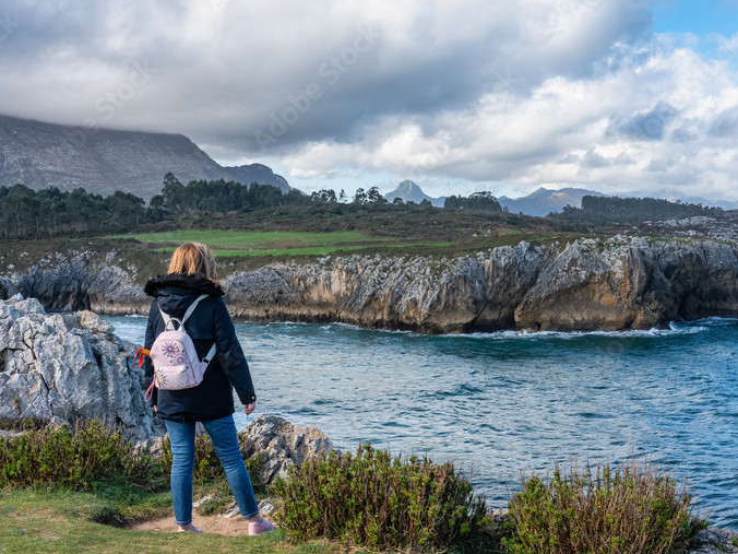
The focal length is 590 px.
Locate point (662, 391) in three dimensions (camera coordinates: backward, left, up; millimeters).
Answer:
(-25611, -12969, -5084)

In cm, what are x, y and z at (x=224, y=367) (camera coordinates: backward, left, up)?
(-634, 155, -98)

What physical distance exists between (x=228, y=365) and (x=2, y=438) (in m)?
5.58

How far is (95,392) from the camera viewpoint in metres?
13.1

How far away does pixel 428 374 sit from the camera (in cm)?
3039

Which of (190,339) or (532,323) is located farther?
(532,323)

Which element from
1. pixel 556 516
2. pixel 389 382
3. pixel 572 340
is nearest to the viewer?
pixel 556 516

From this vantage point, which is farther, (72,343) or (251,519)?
(72,343)

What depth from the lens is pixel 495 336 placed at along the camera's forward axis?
43.5 m

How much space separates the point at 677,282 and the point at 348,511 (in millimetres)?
50616

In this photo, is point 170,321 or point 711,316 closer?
point 170,321

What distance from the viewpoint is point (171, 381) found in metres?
6.14

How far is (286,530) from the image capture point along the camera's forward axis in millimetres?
6585

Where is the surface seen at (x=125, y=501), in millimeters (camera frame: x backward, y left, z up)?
(-8370, 3488, -3211)

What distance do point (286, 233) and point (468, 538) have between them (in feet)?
233

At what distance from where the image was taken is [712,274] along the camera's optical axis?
51.2 meters

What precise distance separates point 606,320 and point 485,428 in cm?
2803

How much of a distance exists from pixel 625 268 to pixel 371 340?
784 inches

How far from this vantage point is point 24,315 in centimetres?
1488

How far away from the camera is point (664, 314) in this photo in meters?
45.5

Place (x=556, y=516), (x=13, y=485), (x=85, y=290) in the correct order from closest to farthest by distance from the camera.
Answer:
(x=556, y=516)
(x=13, y=485)
(x=85, y=290)

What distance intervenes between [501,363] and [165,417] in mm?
28687

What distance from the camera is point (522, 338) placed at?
42133mm
